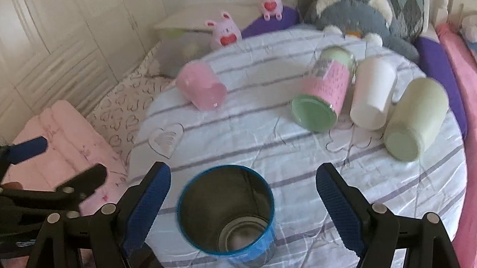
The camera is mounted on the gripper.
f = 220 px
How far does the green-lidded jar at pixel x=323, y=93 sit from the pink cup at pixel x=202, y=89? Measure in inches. About 6.8 inches.
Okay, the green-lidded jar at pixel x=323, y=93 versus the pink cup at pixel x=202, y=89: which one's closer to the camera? The green-lidded jar.
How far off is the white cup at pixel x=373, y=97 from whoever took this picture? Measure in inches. About 9.2 inches.
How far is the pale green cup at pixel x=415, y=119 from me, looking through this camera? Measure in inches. About 7.4 inches.
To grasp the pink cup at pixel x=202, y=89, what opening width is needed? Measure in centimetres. About 6.0 centimetres.
